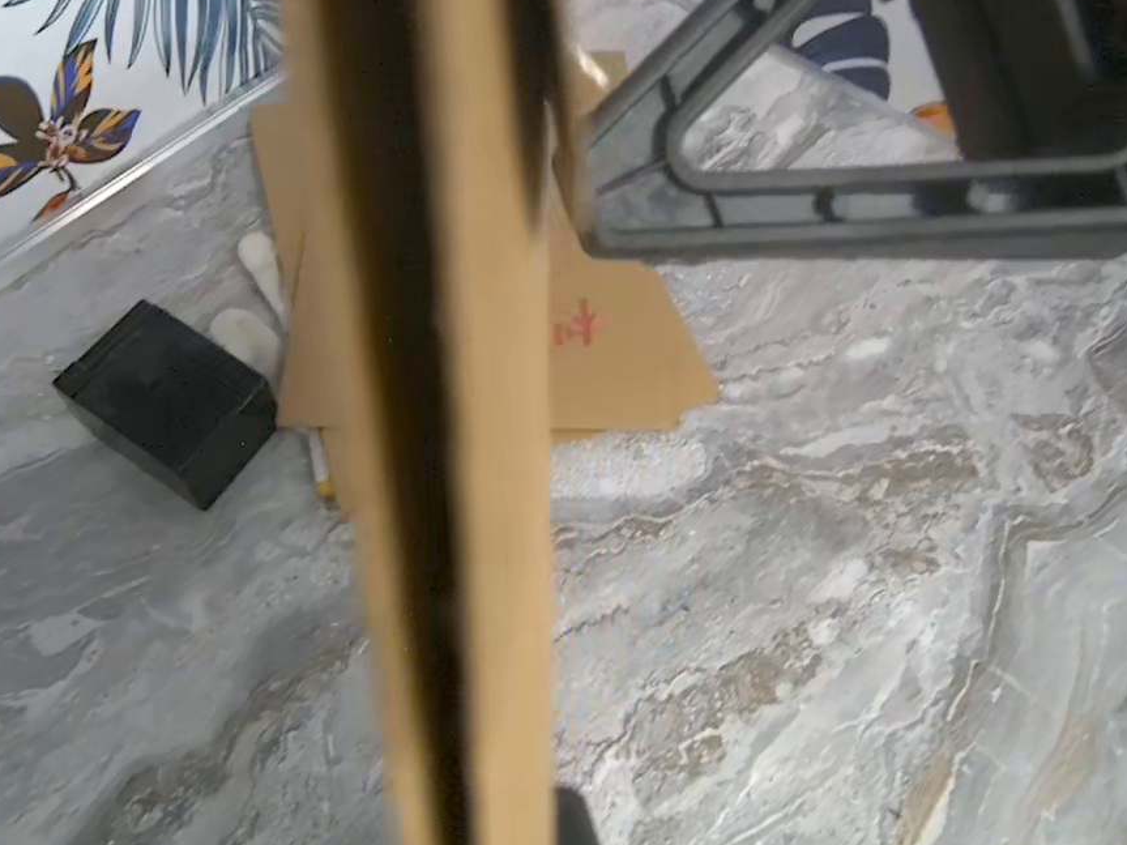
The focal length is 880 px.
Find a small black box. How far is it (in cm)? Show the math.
Pixel: (162, 389)
Endpoints: (97, 344), (250, 458)
Apparent size = sqrt((250 - 97)**2 + (458 - 344)**2) = 191 px
Real size ~ 10.8 cm
Distance from the camera = focal length * real size / apparent size = 880 * 10.8 / 191 = 49.8 cm
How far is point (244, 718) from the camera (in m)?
0.43
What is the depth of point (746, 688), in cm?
45.0
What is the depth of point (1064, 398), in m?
0.56
